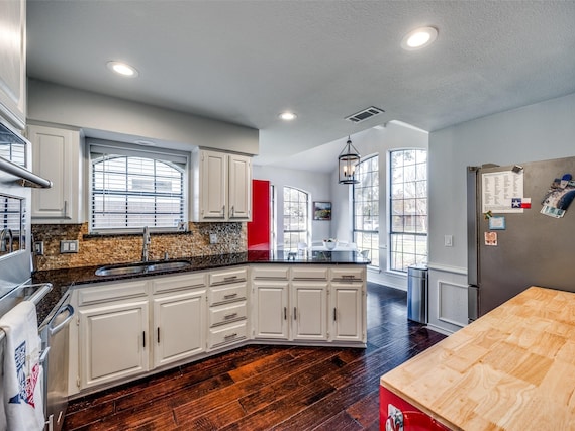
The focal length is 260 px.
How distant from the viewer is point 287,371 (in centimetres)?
230

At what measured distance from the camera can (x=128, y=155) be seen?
277 centimetres

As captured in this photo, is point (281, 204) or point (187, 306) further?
point (281, 204)

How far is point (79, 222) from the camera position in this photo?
221cm

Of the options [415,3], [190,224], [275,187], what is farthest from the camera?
[275,187]

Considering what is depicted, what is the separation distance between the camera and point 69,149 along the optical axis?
217 centimetres

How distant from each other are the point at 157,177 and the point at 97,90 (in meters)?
0.98

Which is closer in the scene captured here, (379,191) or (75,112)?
(75,112)

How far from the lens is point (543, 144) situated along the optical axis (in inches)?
94.4

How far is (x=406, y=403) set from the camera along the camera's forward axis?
71 cm

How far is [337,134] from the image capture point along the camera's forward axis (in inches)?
134

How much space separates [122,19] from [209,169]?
1533 mm

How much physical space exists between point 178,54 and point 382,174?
4841mm

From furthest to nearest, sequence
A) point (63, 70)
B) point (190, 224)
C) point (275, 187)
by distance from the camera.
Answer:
point (275, 187) → point (190, 224) → point (63, 70)

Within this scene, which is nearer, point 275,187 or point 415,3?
point 415,3

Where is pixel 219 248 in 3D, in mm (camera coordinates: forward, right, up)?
(3173, -822, -406)

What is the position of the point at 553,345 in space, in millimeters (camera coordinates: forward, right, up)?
(972, 1007, -493)

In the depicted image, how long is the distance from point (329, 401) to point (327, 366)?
1.44 ft

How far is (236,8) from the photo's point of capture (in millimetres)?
1350

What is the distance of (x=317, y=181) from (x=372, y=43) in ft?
18.3

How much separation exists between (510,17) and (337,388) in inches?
105

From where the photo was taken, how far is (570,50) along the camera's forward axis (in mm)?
1665

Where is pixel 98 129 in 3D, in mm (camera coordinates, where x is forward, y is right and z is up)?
(2301, -1661, 757)
